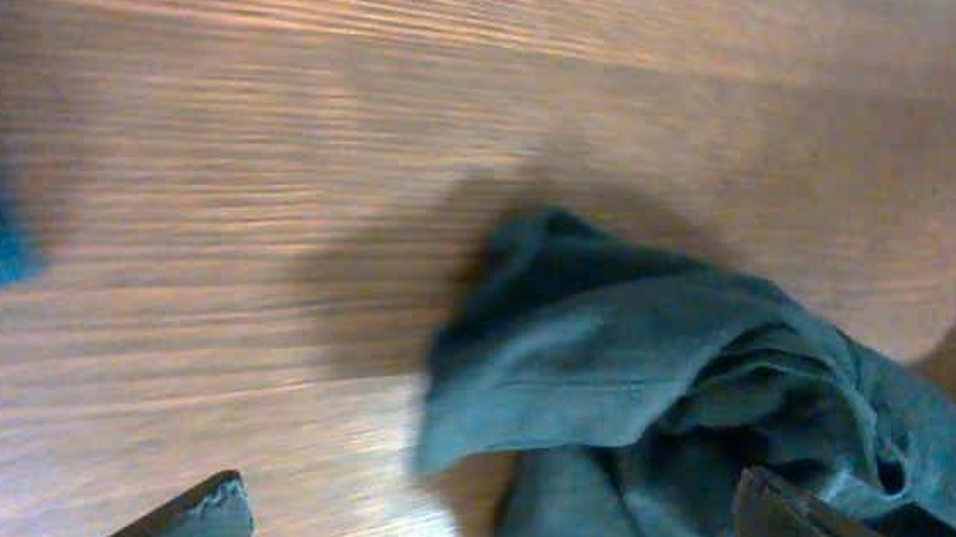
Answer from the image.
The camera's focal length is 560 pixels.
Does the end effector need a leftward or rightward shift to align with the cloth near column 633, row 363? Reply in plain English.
I'd say right.
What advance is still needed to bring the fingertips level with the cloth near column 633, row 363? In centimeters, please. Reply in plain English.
6.8 centimetres along the approach axis.
